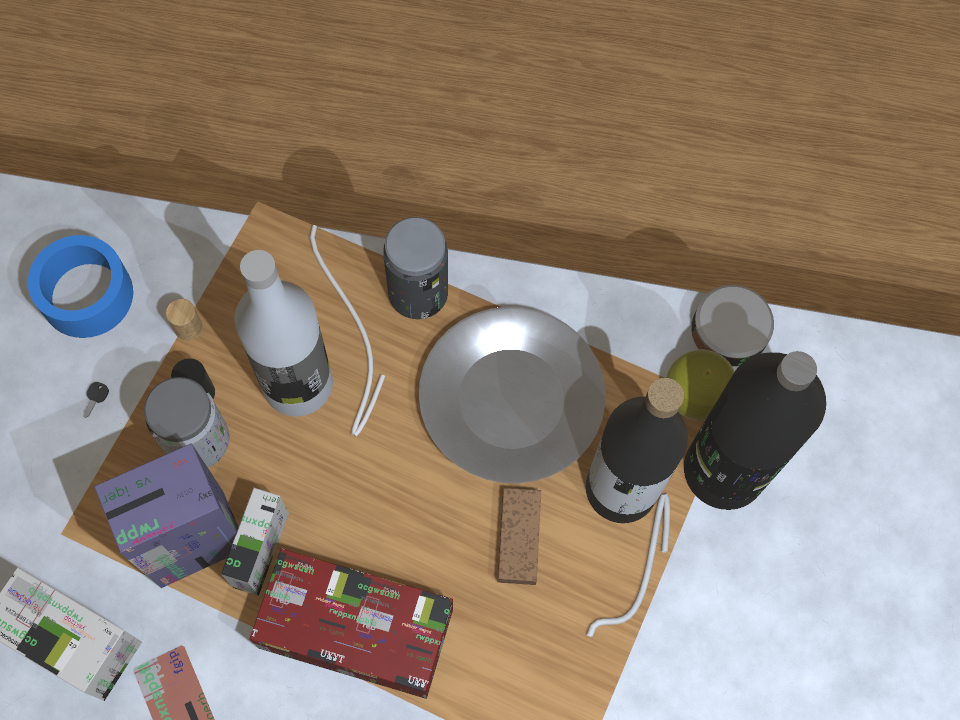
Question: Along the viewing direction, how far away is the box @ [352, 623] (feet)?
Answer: 4.0 ft

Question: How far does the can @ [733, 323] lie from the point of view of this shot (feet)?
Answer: 4.5 ft

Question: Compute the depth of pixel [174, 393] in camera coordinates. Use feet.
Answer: 4.1 ft

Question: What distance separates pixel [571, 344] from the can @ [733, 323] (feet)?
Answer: 0.6 ft

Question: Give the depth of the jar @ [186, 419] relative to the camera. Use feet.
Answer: 4.1 ft

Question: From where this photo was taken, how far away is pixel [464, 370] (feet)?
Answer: 4.5 ft

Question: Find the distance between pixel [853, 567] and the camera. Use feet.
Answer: 4.3 ft

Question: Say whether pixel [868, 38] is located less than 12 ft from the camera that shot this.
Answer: Yep

